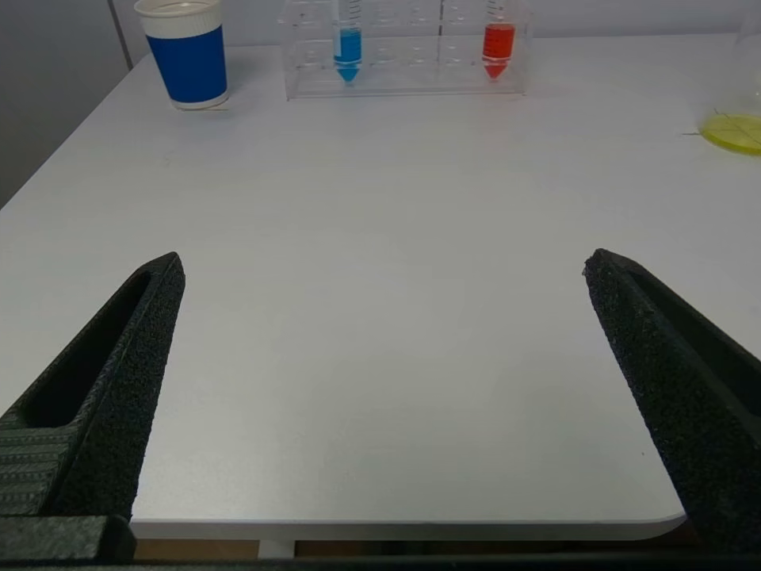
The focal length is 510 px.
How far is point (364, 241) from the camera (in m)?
0.338
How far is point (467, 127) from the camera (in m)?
0.451
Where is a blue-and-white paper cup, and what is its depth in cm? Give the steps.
Position in the image: (181, 60)
Edge pixels: (154, 55), (223, 50)
Size in pixels = √((223 − 154)² + (55 − 50)²) = 69 px
Physical size ≈ 6.4 cm
Distance = focal length × physical size ÷ size in pixels = 510 × 6.4 ÷ 69 = 47.3 cm
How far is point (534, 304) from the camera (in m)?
0.290
